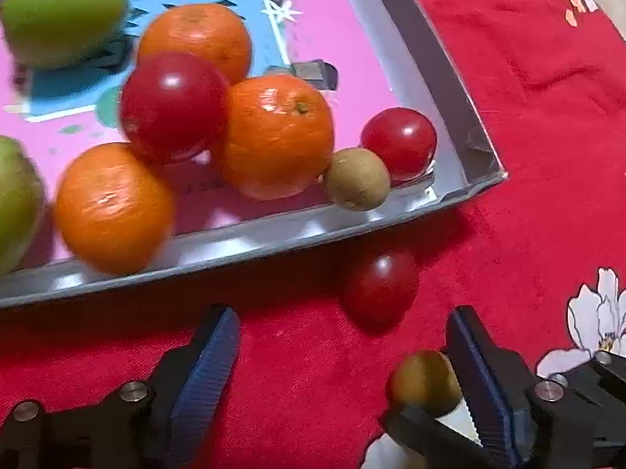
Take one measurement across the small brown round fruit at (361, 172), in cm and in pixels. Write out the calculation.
Physical span ≈ 2.2 cm
Edge pixels: (348, 209), (369, 150)
Apparent span = √((369 - 348)² + (209 - 150)²) = 63 px
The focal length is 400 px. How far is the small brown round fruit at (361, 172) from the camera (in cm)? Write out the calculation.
Depth = focal length × physical span / apparent span = 400 × 2.2 / 63 = 14.0 cm
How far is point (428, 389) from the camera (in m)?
0.126
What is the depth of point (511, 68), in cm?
23.7
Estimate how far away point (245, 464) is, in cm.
10.8
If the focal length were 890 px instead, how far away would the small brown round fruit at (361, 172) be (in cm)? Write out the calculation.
Depth = focal length × physical span / apparent span = 890 × 2.2 / 63 = 31.1 cm
